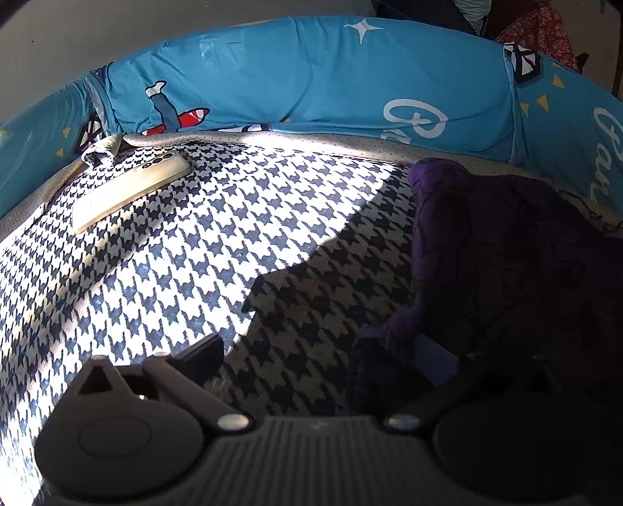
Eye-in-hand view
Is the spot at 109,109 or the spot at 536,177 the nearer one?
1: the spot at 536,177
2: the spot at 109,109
1
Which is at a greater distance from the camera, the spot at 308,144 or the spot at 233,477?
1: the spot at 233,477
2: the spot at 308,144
2
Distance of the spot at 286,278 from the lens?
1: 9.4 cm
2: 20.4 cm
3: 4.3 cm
2
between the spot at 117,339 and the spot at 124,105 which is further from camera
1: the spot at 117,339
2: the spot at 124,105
2
